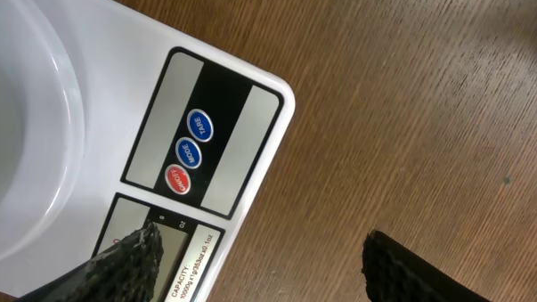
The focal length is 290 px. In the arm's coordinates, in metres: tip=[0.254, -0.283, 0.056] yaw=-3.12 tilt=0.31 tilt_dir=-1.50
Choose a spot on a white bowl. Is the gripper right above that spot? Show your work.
White bowl: pixel (32, 107)
Where the gripper would land: (267, 186)
Error right in the picture ~ -0.092 m
Error up in the picture ~ 0.043 m
Picture right, in the arm's axes = (cos(yaw), sin(yaw)) = (cos(-3.12), sin(-3.12)) = (-1.000, -0.022)
Picture up, in the arm's axes = (-sin(yaw), cos(yaw)) = (0.022, -1.000)
Move = error right * picture right + error up * picture up = -0.092 * (-1.000, -0.022) + 0.043 * (0.022, -1.000) = (0.093, -0.041) m
Goal = tip + move = (0.254, -0.283) + (0.093, -0.041) = (0.347, -0.324) m
Distance to move = sqrt(0.093**2 + (-0.041)**2) = 0.102 m
Lined up (within 0.02 m)? 0.102 >= 0.02, so no
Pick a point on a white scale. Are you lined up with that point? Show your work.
White scale: pixel (145, 119)
Where the gripper would land: (267, 186)
Error right in the picture ~ -0.056 m
Error up in the picture ~ 0.037 m
Picture right, in the arm's axes = (cos(yaw), sin(yaw)) = (cos(-3.12), sin(-3.12)) = (-1.000, -0.022)
Picture up, in the arm's axes = (-sin(yaw), cos(yaw)) = (0.022, -1.000)
Move = error right * picture right + error up * picture up = -0.056 * (-1.000, -0.022) + 0.037 * (0.022, -1.000) = (0.057, -0.036) m
Goal = tip + move = (0.254, -0.283) + (0.057, -0.036) = (0.311, -0.319) m
Distance to move = sqrt(0.057**2 + (-0.036)**2) = 0.067 m
Lined up (within 0.02 m)? 0.067 >= 0.02, so no
